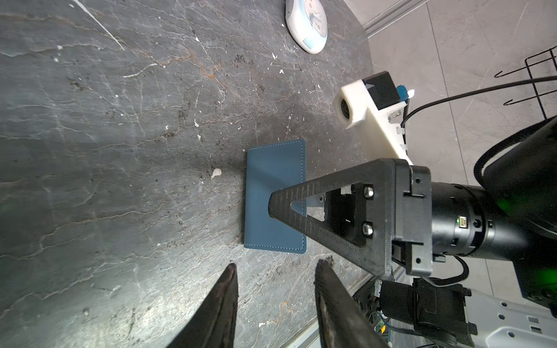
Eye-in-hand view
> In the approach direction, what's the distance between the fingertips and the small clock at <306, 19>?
Only counting the approach direction, the small clock at <306, 19> is forward of the fingertip plane by 335 millimeters.
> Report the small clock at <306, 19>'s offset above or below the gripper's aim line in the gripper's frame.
The up/down move of the end effector in its own frame that lines it up with the small clock at <306, 19> is 145 millimeters up.
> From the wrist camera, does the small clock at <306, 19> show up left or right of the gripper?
The small clock at <306, 19> is positioned to the gripper's right.
